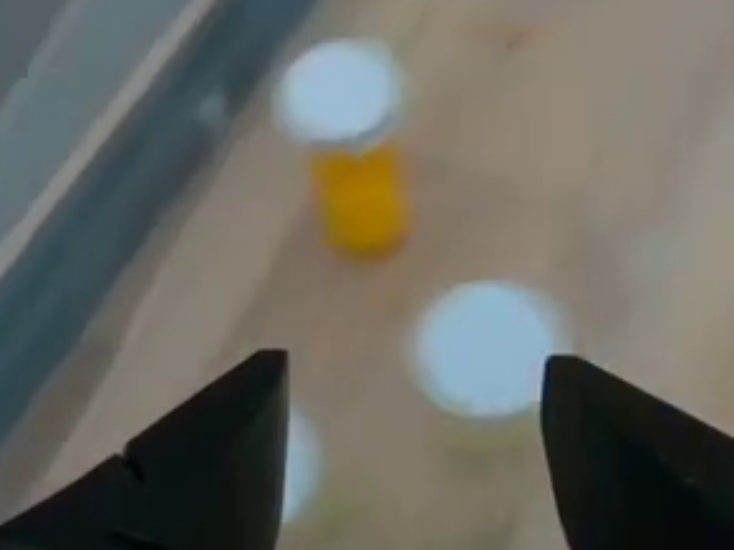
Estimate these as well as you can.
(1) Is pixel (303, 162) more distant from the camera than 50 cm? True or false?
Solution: false
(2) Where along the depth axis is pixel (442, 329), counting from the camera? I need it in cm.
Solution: Pixel (442, 329) sits about 14.8 cm away.
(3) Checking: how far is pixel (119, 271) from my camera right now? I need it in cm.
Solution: 22.5 cm from the camera.
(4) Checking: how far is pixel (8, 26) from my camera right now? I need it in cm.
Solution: About 91.5 cm from the camera.
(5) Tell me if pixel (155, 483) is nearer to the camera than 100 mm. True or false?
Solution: true
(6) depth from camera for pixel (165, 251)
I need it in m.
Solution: Estimated at 0.228 m.
